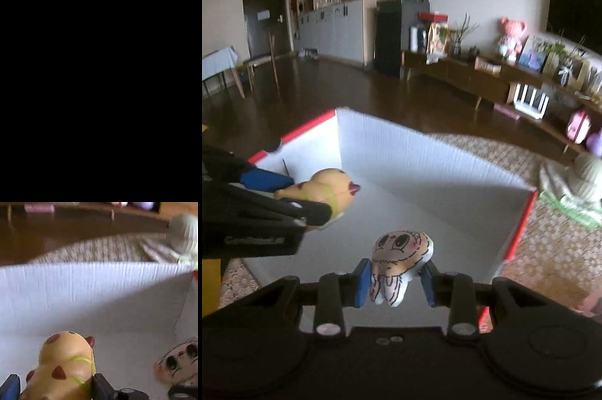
[request] Guess how far the spot at (43, 311) is from the lens.
[reply] 0.283 m
[request] Quick one: depth of the grey-green round cushion at (187, 233)?
[reply] 0.453 m
[request] What's the depth of the yellow squishy toy at (60, 388) in this frame?
[reply] 0.124 m
[request] is the spot at (129, 259) nearer to camera compared to the spot at (144, 354)
(Y/N)
[reply] N
[request] the patterned beige rug at (107, 250) further than 0.24 m from cam
(Y/N)
[reply] Y
